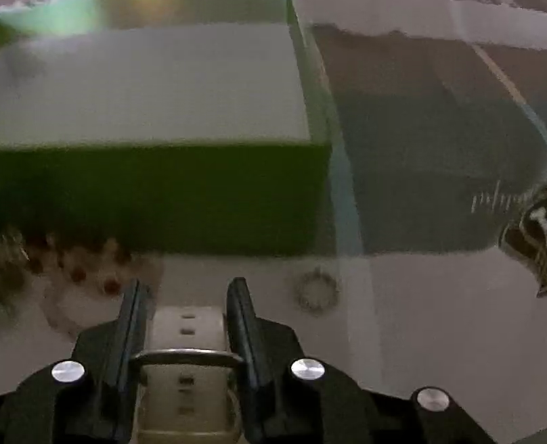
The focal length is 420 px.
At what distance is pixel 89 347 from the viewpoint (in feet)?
0.278

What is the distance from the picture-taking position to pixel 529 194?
259 mm

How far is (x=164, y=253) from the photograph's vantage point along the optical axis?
0.217 metres

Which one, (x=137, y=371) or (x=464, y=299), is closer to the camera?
(x=137, y=371)

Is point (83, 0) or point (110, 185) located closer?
point (110, 185)

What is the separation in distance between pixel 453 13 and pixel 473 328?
406mm

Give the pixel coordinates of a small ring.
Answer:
(317, 291)

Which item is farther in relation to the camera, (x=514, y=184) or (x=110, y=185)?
(x=514, y=184)

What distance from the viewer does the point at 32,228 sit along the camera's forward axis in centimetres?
20.1

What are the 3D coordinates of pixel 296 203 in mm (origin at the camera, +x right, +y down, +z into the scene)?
(11, -8, 191)

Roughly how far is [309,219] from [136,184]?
8.2 cm

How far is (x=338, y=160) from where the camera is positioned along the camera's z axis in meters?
0.272

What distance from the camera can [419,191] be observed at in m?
0.256

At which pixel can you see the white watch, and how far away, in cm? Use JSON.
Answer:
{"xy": [185, 424], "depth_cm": 8.1}

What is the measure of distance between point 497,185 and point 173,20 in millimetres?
284

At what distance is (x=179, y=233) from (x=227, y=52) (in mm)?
172

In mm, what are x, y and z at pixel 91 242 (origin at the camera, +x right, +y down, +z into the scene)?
(-97, 12, 208)

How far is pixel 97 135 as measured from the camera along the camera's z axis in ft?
0.884

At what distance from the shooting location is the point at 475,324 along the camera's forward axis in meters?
0.197
